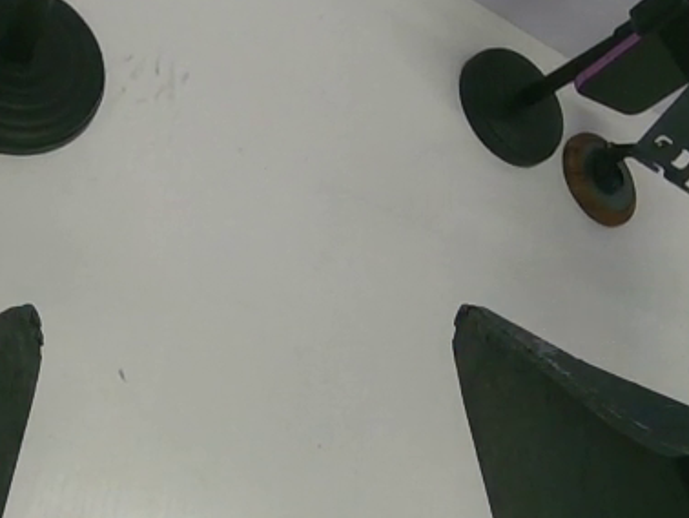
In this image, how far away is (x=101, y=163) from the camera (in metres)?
0.420

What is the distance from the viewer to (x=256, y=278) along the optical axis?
45.9 cm

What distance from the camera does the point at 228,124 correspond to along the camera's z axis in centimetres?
48.2

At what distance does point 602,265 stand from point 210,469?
1.367 feet

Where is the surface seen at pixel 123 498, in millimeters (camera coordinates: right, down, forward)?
(-119, 128, 373)

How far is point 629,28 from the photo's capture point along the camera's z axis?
537 millimetres

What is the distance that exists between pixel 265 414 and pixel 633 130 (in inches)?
20.67

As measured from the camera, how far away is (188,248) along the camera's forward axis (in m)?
0.438

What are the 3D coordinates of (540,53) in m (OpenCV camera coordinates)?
(0.188, -0.199, 0.714)

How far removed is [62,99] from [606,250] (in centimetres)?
49.1

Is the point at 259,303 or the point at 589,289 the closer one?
the point at 259,303

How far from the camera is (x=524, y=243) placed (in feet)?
2.022

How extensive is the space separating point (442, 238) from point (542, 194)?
13.6cm

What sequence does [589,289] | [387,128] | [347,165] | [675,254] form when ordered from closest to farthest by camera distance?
[347,165], [387,128], [589,289], [675,254]

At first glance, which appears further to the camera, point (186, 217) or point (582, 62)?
point (582, 62)

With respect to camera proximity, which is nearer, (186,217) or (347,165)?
(186,217)

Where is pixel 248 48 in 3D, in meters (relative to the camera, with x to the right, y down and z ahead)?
(-0.070, -0.153, 0.512)

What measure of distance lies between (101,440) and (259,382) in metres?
0.104

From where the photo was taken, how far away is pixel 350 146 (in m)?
0.539

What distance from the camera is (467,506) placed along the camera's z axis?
0.503 meters

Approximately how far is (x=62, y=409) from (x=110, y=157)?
0.505 ft

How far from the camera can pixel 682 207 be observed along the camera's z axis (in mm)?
770

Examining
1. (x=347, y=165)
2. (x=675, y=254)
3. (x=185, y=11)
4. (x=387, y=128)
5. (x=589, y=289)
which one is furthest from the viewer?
(x=675, y=254)
